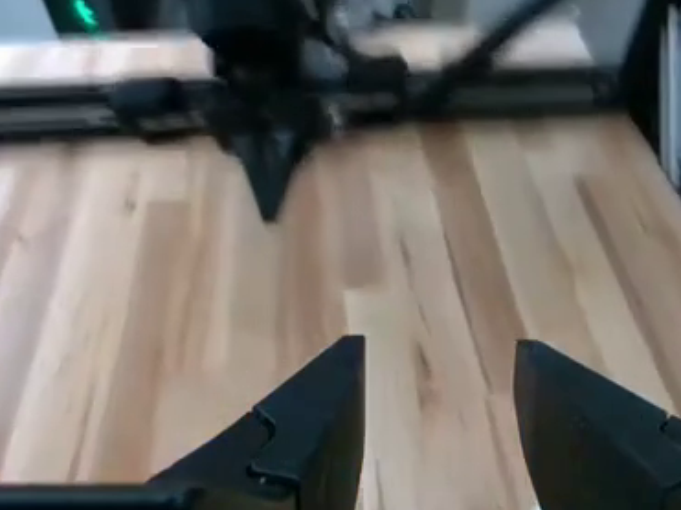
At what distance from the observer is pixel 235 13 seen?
0.343 m

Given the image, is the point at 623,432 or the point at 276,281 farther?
the point at 276,281

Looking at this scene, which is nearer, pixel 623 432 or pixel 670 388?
pixel 623 432

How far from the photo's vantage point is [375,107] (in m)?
0.590

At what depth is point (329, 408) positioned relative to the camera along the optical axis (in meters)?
0.076

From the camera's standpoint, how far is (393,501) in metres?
0.361

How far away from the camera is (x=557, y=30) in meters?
0.700

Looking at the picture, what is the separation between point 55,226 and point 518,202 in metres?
0.396

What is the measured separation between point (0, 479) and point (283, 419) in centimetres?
38.6

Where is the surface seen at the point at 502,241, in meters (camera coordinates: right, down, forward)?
(0.137, -0.012, 0.493)

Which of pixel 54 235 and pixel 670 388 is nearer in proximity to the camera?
pixel 670 388

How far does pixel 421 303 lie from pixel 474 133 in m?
0.219

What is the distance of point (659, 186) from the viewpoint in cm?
53.0

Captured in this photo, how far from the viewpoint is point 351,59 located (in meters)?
0.398

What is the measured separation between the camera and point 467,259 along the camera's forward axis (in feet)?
1.579

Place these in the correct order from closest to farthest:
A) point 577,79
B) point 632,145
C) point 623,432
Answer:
1. point 623,432
2. point 632,145
3. point 577,79

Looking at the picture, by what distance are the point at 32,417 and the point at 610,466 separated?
1.378 feet

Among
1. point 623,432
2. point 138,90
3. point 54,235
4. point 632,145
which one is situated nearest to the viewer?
point 623,432

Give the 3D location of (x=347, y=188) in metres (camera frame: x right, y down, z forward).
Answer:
(0.008, -0.060, 0.540)

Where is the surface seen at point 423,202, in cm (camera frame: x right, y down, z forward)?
(7.4, -4.6, 52.5)

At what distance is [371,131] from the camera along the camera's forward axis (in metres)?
0.593

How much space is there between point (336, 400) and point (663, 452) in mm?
39

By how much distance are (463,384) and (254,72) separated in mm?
251
